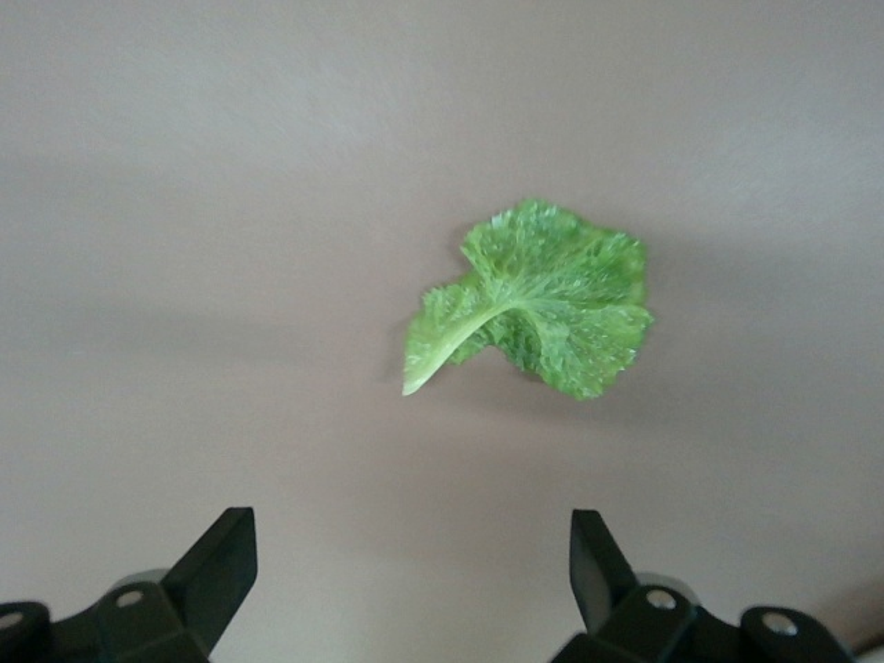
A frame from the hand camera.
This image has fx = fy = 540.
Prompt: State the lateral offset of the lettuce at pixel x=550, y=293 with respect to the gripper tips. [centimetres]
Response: right 7.5

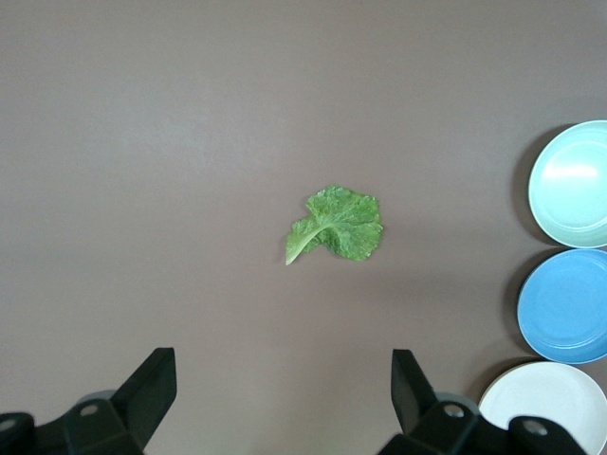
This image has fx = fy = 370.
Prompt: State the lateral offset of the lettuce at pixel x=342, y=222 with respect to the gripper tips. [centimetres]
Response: right 6.8

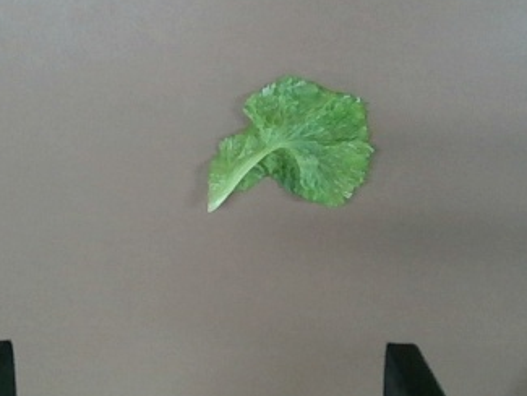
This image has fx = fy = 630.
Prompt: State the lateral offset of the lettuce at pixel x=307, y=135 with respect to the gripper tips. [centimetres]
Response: right 7.4

